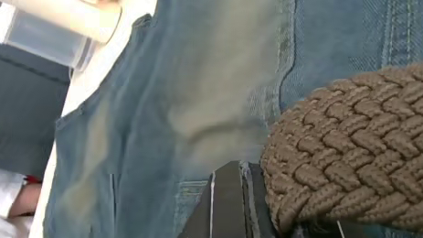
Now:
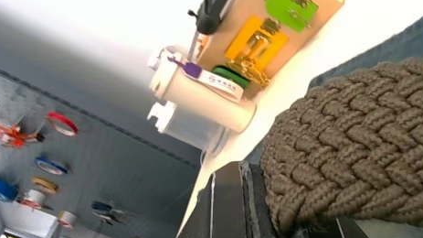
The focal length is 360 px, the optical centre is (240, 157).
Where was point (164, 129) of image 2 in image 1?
[5, 39]
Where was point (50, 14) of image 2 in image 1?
out of view
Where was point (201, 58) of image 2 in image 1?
out of view
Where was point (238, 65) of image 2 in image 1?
out of view
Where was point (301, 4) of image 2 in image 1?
out of view
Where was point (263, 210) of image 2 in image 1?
on the gripper
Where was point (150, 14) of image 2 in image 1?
out of view
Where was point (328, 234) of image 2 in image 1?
on the gripper
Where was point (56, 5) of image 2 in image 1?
out of view
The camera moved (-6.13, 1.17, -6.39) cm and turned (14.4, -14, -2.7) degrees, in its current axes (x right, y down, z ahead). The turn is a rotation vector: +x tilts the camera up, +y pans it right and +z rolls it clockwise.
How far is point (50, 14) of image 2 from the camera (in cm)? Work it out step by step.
In image 1: out of view, so can't triangulate
Depth ≈ 85.3 cm
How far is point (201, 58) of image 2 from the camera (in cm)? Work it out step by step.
In image 1: out of view, so can't triangulate
Depth ≈ 68.1 cm
